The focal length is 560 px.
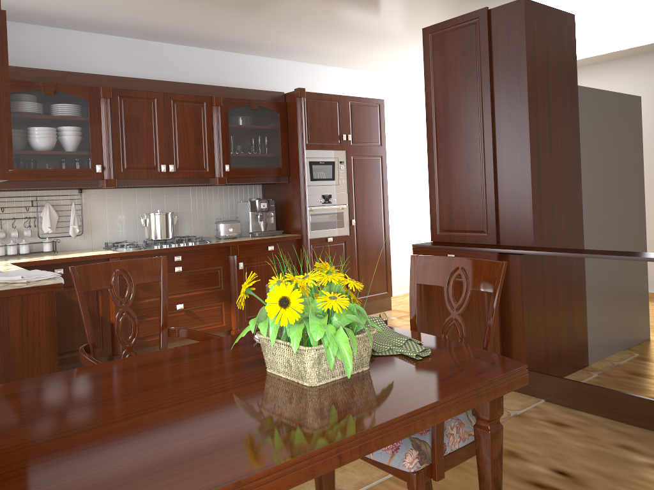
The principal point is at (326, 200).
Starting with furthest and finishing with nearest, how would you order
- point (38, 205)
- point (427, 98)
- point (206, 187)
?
point (206, 187) > point (38, 205) > point (427, 98)

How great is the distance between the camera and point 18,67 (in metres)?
3.57

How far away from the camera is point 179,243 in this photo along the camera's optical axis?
433 cm

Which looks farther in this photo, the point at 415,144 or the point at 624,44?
the point at 415,144

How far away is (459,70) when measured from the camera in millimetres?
3476

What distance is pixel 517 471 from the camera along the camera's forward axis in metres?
2.28

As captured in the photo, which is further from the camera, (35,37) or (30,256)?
(35,37)

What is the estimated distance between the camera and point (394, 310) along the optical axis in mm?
5414

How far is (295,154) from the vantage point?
4762 mm

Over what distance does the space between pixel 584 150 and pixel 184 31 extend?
2.99 m

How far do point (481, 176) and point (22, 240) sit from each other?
314 cm

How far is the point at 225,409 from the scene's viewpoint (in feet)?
3.37

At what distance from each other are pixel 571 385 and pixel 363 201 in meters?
2.67

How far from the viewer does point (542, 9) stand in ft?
10.7

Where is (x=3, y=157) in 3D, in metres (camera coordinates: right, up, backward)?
(-1.32, 0.17, -2.30)

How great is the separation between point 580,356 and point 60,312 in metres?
3.25

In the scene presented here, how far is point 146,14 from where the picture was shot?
392 cm

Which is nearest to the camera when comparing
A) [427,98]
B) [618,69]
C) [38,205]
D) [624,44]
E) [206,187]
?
[427,98]

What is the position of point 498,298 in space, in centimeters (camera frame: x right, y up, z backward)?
(46, -26, -151)

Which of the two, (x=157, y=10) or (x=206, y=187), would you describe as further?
(x=206, y=187)

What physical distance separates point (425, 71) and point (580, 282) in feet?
5.40

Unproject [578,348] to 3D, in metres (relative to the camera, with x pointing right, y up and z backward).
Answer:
(1.53, -0.90, -3.44)

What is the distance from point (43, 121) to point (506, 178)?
292 centimetres
